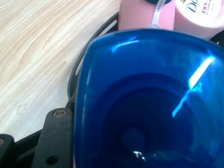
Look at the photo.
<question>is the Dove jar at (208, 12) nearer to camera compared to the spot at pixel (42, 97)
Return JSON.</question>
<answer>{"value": true}</answer>
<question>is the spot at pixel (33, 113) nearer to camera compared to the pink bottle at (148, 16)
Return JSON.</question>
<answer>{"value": false}</answer>
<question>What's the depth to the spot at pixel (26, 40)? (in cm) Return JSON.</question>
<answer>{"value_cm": 26.2}</answer>
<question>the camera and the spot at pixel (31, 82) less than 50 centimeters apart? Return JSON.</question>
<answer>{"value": true}</answer>
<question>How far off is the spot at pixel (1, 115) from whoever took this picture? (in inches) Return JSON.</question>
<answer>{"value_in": 9.1}</answer>
